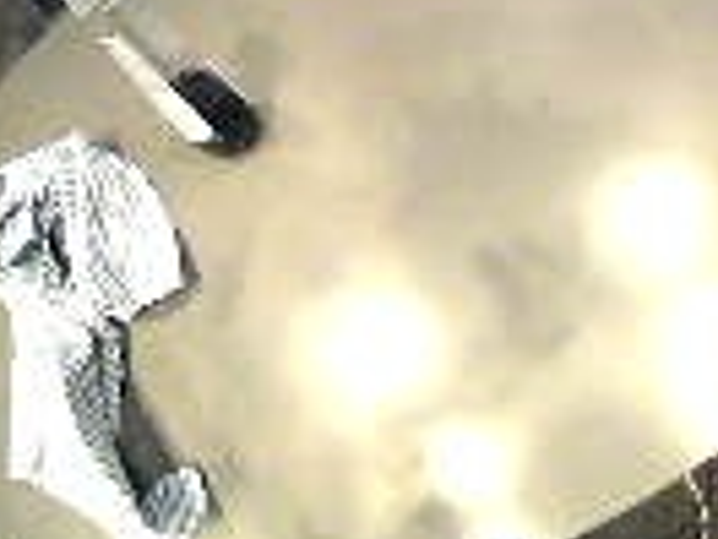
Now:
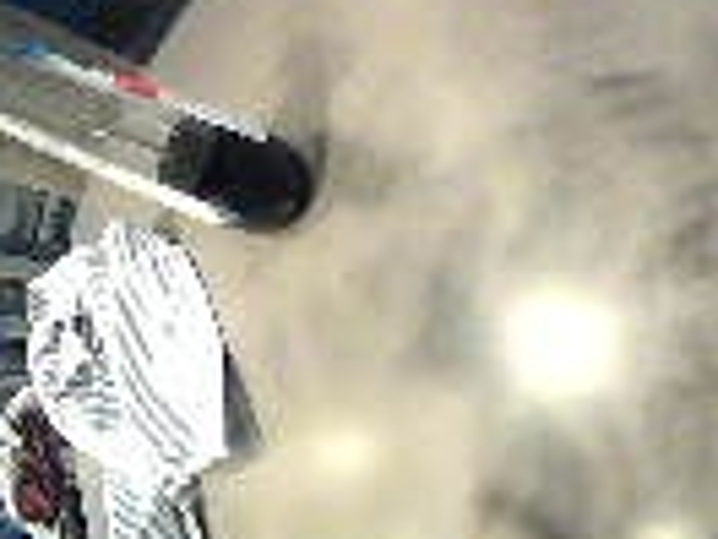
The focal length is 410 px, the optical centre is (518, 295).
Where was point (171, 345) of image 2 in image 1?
[123, 229]
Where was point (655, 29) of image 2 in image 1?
[461, 90]
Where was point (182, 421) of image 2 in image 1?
[123, 285]
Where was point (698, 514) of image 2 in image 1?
[450, 292]
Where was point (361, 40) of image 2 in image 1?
[301, 53]
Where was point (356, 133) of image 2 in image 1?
[294, 109]
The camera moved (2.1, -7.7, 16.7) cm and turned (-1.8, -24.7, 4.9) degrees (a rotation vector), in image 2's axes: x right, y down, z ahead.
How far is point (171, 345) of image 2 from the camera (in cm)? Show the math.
Match in image 1: (123, 229)
Lens distortion: too large to triangulate
Depth by eye ≈ 21.8 cm
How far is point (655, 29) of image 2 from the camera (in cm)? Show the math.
Match in image 1: (461, 90)
Lens distortion: too large to triangulate
Depth by eye ≈ 13.7 cm
